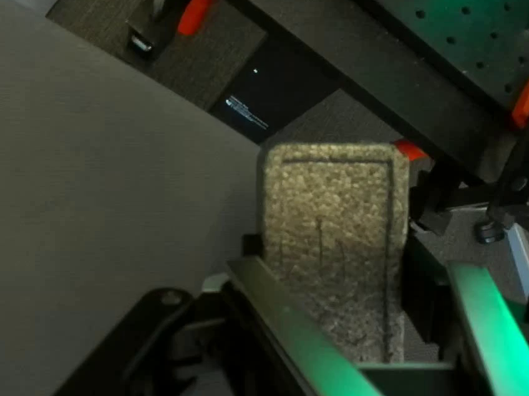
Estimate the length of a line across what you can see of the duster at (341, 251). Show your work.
True span ≈ 4.8 cm
Edge pixels: (263, 250), (402, 253)
Span in pixels = √((402 - 263)² + (253 - 250)²) = 139 px
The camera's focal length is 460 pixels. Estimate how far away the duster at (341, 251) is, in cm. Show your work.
Depth = focal length · true span / span in pixels = 460 · 4.8 / 139 = 15.9 cm
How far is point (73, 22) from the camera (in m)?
0.936
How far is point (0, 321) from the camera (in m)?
0.192
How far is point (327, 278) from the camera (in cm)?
15.7
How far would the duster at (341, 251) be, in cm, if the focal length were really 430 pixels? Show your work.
Depth = focal length · true span / span in pixels = 430 · 4.8 / 139 = 14.8 cm
